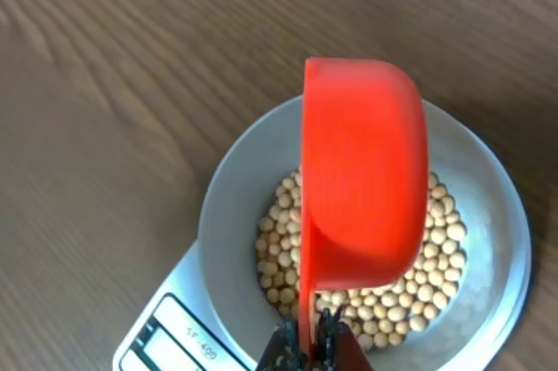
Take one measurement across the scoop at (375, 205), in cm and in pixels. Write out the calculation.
Physical size ≈ 2.5 cm
Endpoints: (303, 204), (425, 206)
Size in the image = √((425 - 303)² + (206 - 204)²) = 122 px
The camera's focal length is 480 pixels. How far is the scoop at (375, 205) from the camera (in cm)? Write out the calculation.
Depth = focal length · physical size / size in the image = 480 · 2.5 / 122 = 9.8 cm
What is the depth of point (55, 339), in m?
0.302
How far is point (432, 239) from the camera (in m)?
0.207
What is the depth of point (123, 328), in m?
0.291
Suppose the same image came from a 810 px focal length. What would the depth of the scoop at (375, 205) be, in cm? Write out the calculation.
Depth = focal length · physical size / size in the image = 810 · 2.5 / 122 = 16.6 cm
